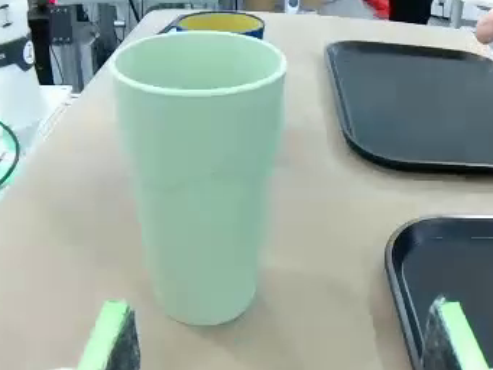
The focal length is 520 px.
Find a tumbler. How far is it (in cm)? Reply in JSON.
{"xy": [201, 175], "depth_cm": 24.2}
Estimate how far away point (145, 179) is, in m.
0.250
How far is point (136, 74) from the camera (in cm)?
27.0
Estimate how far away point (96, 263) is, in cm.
34.6
